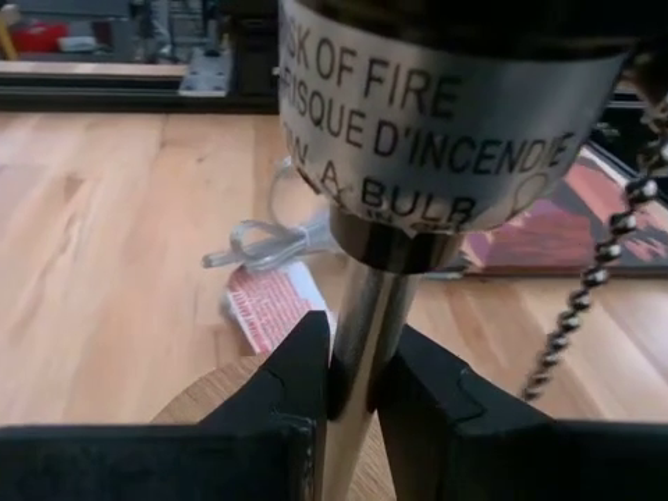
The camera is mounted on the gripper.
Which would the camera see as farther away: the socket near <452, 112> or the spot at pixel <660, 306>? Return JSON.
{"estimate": "spot at pixel <660, 306>"}
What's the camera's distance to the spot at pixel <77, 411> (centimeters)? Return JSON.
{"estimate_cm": 19.6}
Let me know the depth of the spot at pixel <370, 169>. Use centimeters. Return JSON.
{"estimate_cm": 6.4}
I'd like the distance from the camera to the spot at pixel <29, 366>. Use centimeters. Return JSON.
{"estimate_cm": 21.0}
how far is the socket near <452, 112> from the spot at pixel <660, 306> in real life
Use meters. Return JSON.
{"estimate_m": 0.312}
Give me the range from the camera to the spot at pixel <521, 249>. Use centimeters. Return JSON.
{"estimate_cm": 30.1}
